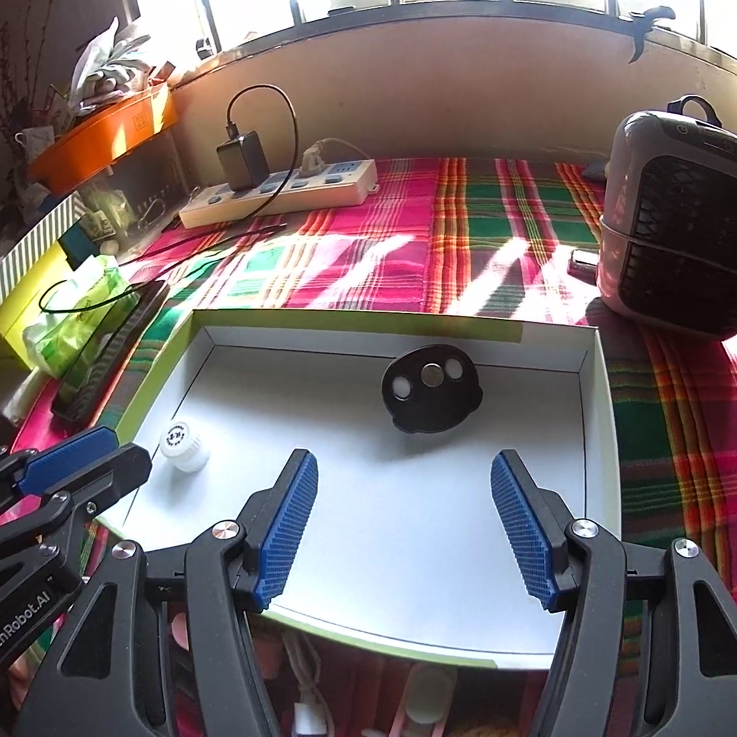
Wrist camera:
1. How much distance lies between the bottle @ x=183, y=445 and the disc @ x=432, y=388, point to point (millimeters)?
132 mm
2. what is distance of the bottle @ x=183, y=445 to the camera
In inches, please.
6.5 in
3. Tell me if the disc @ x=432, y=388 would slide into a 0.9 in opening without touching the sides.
no
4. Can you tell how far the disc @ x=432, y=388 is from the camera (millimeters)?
169 mm
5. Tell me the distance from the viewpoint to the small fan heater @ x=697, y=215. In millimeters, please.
130 mm
